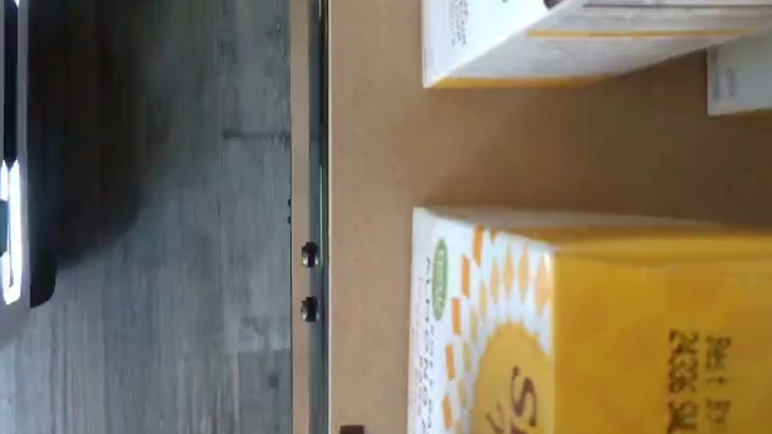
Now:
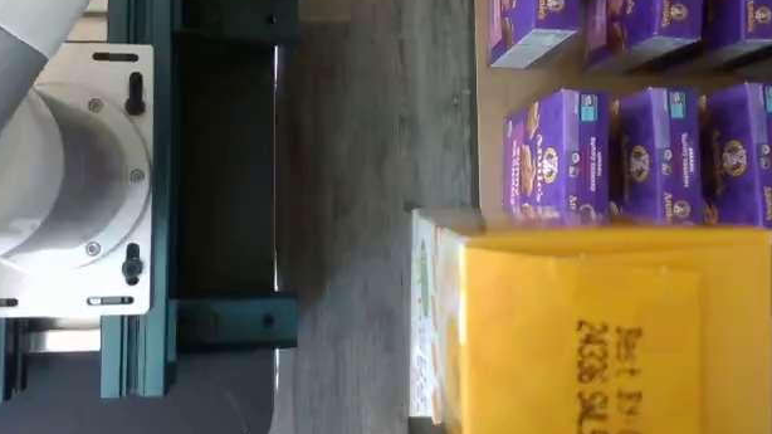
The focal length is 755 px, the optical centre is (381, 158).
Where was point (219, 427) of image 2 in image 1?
out of view
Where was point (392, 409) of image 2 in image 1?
[208, 336]
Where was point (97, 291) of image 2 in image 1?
out of view
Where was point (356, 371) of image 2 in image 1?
[170, 299]
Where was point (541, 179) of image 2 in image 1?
hidden
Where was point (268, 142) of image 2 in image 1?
out of view
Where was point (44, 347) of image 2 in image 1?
out of view
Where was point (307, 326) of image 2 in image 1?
[118, 254]
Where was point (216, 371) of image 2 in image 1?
out of view
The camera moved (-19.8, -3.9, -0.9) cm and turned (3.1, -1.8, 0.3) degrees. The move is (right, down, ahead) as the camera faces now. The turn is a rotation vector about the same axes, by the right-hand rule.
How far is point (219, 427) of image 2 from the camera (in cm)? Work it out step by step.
In image 1: out of view, so can't triangulate
Estimated depth ≈ 59.7 cm
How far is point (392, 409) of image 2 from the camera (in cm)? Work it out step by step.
In image 1: (208, 336)
Lens distortion: small
With the camera's turn undone = (208, 336) rotated by (-3.1, 1.8, -0.3) degrees = (232, 379)
Parallax in x = 232 − 392 = -160 px
Pixels from centre = 232 − 381 = -149 px
Depth = (focal length × move right − pixels from centre × move ahead) / parallax = (755 × (-19.8) − (-149) × (-0.9)) / (-160) = (-14949 − 134.1) / (-160) = -15083.1 / (-160) = 94.3 cm
